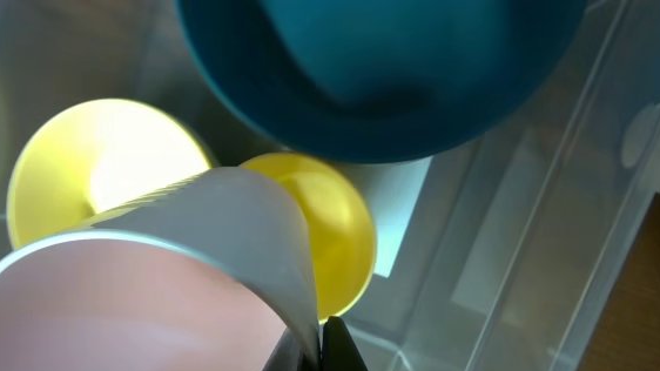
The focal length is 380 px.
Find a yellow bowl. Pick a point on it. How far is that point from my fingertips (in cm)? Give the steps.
Where the fingertips would meet: at (311, 349), depth ≈ 9.5 cm
Yellow bowl: at (110, 150), depth ≈ 22.8 cm
Forward = object depth - fingertip depth = 22.8 - 9.5 = 13.3 cm
Right of the fingertips ≈ -12.1 cm
Down from the fingertips ≈ -7.0 cm
Straight-line distance = sqrt(forward^2 + right^2 + down^2) = sqrt(13.3^2 + (-12.1)^2 + (-7.0)^2) = 19.3 cm
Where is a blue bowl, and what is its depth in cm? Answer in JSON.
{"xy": [371, 81], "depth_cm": 22.4}
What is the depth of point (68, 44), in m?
0.270
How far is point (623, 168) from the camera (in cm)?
23.4
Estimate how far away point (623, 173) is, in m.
0.234
